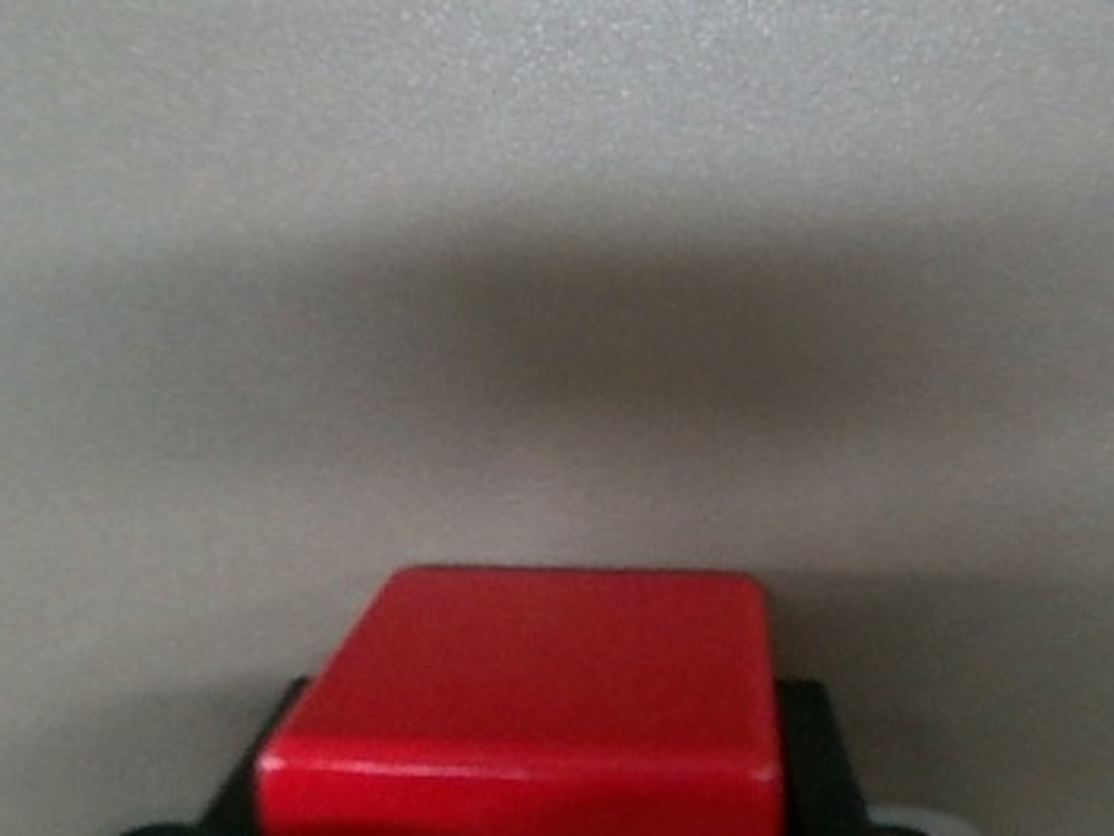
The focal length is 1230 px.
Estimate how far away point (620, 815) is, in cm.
11.5
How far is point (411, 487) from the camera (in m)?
0.158
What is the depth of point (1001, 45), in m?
0.149
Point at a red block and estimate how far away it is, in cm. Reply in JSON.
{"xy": [519, 796], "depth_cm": 11.5}
